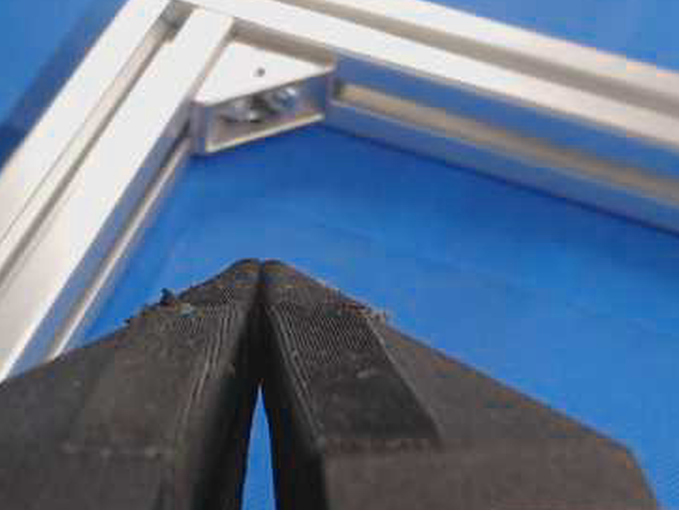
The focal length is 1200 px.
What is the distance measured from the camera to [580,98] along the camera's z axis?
0.32m

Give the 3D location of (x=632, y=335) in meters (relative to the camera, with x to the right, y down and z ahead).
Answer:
(0.072, 0.020, 0.301)

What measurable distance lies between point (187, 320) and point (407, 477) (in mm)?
50

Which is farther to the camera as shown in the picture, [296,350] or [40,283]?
[40,283]

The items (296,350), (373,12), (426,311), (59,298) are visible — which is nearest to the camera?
(296,350)

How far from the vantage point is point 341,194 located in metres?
0.32

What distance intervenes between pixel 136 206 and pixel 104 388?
0.21m

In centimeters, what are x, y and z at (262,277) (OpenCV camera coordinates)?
(-0.9, 0.3, 14.6)

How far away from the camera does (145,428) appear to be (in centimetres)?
8.3

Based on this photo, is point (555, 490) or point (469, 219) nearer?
point (555, 490)

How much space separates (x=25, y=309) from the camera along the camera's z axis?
254 millimetres

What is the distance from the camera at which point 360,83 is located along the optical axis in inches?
12.96

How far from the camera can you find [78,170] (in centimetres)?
29.1

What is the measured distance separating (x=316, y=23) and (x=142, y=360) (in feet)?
0.77

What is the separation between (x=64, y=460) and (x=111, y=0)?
12.04 inches

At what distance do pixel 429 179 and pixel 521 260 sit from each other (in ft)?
0.11

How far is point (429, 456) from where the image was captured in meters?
0.08

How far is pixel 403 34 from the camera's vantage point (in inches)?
13.21

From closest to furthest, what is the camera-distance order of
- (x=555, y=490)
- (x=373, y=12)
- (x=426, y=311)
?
1. (x=555, y=490)
2. (x=426, y=311)
3. (x=373, y=12)

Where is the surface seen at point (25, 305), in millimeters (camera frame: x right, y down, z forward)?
(-68, 11, 255)

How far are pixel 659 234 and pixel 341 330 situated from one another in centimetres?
22.6

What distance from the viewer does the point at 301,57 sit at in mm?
326

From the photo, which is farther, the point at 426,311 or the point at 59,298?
the point at 426,311
